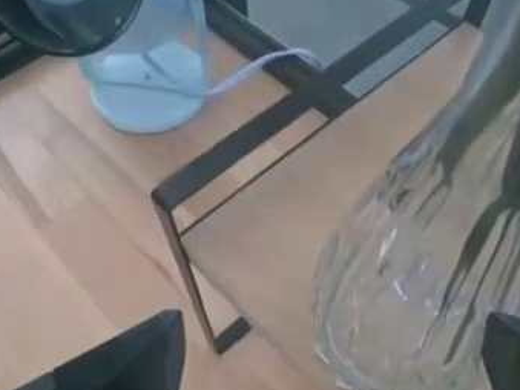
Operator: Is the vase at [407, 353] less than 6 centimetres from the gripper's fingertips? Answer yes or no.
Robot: no
